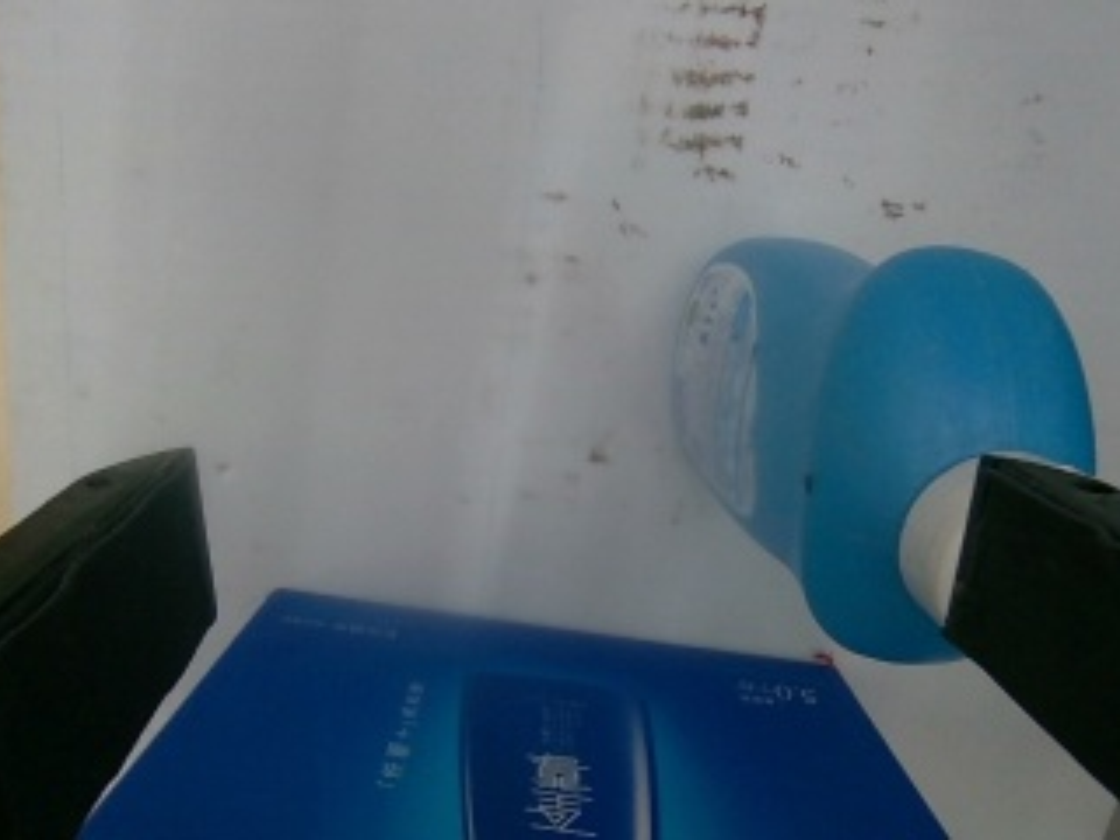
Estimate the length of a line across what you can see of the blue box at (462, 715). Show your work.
Real span ≈ 24.8 cm
Edges: (176, 715), (862, 715)
Span in pixels = 862 - 176 = 686 px
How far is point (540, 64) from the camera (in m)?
0.276
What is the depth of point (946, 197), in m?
0.281
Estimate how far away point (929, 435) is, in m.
0.132
